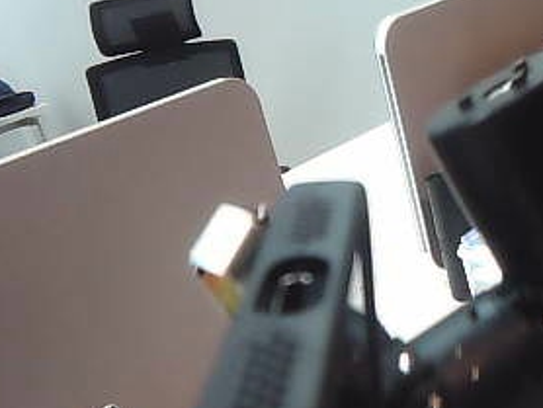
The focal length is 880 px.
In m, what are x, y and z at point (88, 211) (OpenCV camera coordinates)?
(-0.151, 0.008, 0.787)

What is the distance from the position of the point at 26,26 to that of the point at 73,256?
13.014ft

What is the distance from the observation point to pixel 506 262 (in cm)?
28.7

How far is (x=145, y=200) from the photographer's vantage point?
0.822 metres

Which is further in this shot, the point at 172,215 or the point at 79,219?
the point at 172,215

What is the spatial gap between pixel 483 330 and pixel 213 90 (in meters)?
0.624

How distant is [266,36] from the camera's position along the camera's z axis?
3406 millimetres

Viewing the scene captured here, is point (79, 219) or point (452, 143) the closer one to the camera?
point (452, 143)

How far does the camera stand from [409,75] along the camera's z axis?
105.4 centimetres

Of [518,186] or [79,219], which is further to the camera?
[79,219]

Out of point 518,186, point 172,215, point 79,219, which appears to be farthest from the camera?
point 172,215

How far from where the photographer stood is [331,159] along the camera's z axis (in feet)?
6.354

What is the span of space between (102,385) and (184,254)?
13.9cm

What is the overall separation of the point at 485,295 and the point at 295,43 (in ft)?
10.075

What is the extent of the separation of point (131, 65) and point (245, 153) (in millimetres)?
1860

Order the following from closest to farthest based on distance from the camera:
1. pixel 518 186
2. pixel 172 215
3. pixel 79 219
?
pixel 518 186, pixel 79 219, pixel 172 215

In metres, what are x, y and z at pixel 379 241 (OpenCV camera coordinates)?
(0.165, 0.056, 1.362)

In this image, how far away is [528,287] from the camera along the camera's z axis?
284 mm

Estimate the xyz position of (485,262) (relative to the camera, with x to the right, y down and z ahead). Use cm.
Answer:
(22.9, 6.2, 93.3)

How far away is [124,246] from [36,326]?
0.102 metres

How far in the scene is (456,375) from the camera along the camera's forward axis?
271 millimetres

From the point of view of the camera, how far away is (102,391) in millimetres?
798

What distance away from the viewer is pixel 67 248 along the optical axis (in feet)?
2.536
